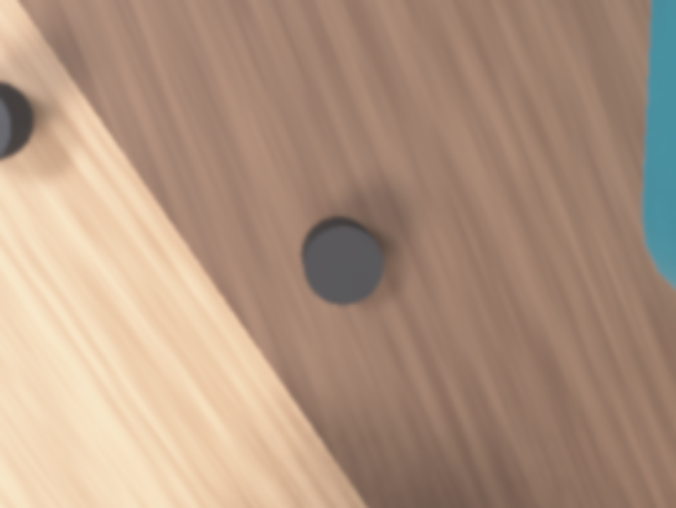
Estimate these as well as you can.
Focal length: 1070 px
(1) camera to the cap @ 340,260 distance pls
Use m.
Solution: I'd say 0.22 m.
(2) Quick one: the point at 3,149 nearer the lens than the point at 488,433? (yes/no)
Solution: yes
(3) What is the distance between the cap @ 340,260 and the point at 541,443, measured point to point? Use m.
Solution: I get 0.07 m.
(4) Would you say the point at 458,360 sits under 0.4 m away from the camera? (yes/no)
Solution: yes
